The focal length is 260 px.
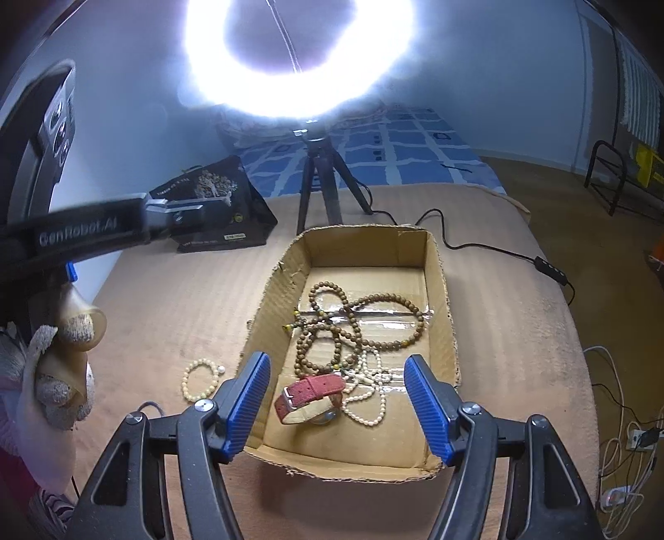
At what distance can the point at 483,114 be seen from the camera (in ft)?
3.61

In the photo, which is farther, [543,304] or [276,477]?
[543,304]

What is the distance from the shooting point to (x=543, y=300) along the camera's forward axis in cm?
25.5

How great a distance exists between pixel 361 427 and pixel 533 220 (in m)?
1.16

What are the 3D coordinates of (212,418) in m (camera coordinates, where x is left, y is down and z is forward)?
(0.041, 0.043, 0.071)

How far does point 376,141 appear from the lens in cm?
74.7

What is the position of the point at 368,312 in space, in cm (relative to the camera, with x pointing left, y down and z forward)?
(-4.0, 2.7, 29.2)

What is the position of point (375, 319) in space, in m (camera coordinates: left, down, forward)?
(-0.047, 0.035, 0.285)

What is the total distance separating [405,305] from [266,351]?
0.16m

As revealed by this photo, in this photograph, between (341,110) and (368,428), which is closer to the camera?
(368,428)

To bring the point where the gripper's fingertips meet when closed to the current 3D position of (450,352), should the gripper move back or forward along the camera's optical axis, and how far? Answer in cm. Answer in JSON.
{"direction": "forward", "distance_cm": 6.0}

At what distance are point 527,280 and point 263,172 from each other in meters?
0.74

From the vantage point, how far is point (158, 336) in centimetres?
33.8

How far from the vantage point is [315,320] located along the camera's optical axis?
292 millimetres

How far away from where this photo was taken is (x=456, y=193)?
17.30 inches

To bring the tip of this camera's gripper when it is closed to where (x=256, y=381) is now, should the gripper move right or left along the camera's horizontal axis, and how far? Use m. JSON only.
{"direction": "left", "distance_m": 0.034}

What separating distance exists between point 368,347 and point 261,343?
11.1 cm

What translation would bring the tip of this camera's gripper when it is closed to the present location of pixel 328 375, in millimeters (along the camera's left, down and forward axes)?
(6, 34, 70)

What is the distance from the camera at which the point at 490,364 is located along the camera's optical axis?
22.4 cm

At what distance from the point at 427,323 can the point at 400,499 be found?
18.6 cm

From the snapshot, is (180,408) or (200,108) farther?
(200,108)

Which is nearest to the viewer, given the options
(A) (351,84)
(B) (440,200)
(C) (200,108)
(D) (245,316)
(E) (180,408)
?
(A) (351,84)

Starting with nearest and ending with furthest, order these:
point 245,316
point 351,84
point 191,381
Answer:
point 351,84 → point 191,381 → point 245,316

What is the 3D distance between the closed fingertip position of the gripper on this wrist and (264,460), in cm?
10.2

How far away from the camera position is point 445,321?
0.704 feet

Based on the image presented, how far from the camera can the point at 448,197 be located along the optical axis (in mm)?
432

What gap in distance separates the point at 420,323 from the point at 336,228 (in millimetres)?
152
